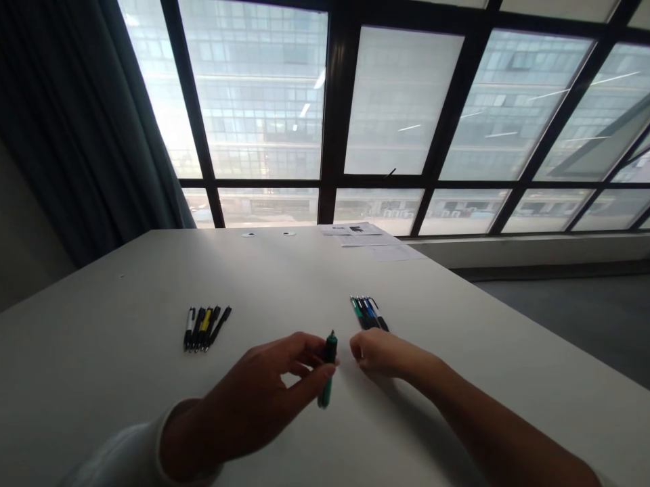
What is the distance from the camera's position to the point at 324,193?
4.890ft

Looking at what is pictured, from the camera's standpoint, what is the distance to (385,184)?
1629 millimetres

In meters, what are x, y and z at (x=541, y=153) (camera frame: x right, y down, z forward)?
(1.625, -0.912, 1.745)

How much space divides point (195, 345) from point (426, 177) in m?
1.822

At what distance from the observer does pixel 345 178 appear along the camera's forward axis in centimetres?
154.7

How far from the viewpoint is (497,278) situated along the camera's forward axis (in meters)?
2.050

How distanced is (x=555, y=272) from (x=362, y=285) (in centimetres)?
222.7

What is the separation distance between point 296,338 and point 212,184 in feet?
4.942

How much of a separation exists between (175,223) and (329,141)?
118.9 centimetres

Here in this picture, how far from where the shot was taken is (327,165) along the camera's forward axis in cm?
142.6

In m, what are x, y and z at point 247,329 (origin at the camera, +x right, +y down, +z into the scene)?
(-0.170, 0.249, 0.447)

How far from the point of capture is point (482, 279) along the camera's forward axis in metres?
2.068

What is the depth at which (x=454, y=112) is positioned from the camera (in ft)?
4.695

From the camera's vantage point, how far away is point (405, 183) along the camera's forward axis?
65.72 inches

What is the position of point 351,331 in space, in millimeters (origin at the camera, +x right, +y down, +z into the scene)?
(52, 242, 445)

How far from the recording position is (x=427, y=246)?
6.350ft

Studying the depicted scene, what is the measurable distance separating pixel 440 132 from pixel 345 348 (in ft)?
5.914
